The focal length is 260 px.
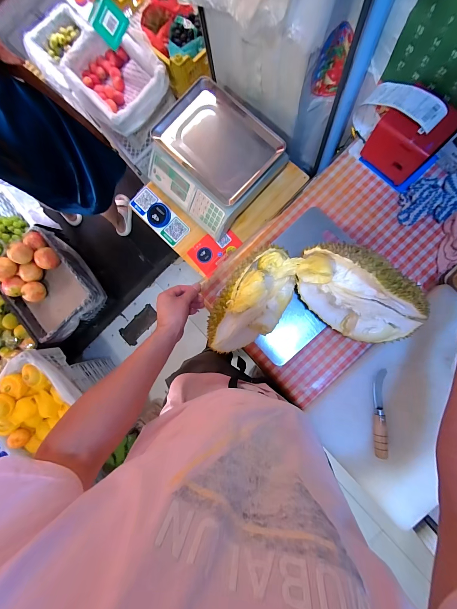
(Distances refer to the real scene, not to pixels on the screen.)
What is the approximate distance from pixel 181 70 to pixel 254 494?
127.5 cm

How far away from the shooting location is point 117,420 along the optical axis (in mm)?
379

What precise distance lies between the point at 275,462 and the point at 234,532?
0.117 m

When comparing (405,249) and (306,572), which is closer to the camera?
(306,572)

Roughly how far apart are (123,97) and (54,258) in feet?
2.599

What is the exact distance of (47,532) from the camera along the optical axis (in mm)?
193

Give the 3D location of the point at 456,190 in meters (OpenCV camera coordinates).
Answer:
(0.532, -0.267, 0.595)

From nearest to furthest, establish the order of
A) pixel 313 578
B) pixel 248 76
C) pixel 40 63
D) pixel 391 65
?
pixel 313 578, pixel 391 65, pixel 248 76, pixel 40 63

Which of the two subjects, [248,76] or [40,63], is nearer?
[248,76]

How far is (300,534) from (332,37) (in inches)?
35.01

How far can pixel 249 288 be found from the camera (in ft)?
1.586

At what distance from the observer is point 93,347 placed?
1.612 m

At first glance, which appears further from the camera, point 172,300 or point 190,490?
point 172,300

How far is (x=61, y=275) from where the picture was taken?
4.353ft

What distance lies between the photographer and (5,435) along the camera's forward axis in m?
1.075

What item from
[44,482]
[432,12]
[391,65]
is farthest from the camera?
[391,65]

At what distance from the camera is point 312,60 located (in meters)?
0.583

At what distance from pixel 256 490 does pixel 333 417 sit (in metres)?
0.379

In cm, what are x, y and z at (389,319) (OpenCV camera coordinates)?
(30.8, 2.8, 48.9)

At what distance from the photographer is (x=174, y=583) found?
0.543 ft

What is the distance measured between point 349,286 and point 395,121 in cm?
35.7

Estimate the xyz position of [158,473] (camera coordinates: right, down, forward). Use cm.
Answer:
(-6.8, 16.6, 25.0)

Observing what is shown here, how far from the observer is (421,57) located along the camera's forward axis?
0.501m
